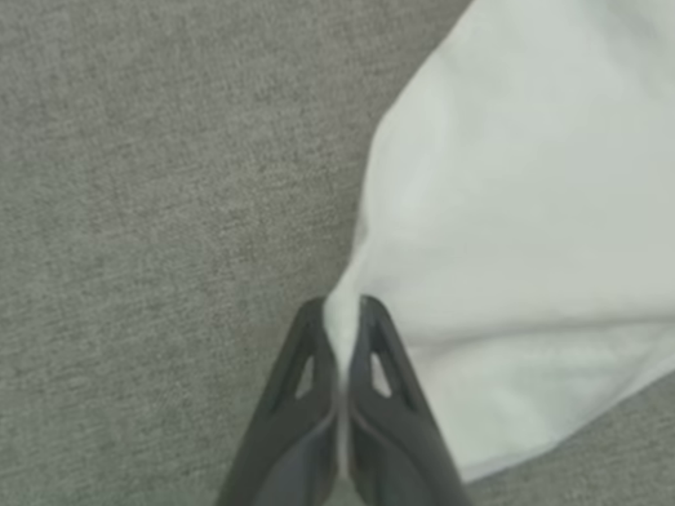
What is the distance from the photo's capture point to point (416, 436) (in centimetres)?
7.6

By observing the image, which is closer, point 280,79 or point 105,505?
point 105,505

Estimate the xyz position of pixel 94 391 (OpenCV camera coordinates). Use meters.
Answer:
(-0.049, 0.028, 0.125)

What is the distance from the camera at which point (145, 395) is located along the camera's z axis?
124mm

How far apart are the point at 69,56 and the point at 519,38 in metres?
0.10

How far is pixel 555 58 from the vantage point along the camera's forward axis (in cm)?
13.4

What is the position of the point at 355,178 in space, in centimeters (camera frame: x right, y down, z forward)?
(0.4, -1.6, 13.5)

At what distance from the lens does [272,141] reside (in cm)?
13.7

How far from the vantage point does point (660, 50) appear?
0.13 metres

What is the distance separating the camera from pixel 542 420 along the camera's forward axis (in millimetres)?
122

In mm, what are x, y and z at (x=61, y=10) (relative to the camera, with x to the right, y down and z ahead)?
(-64, -56, 145)

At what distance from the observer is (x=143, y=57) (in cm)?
14.2

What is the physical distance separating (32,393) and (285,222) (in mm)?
62

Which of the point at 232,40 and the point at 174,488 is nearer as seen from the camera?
the point at 174,488

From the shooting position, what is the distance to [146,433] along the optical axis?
4.84 inches

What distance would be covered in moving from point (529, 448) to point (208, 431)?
63 mm

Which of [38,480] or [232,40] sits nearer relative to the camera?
[38,480]

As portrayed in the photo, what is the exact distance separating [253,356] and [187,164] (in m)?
0.04

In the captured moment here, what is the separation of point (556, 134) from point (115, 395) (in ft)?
0.34

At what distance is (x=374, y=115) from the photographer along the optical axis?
0.14m
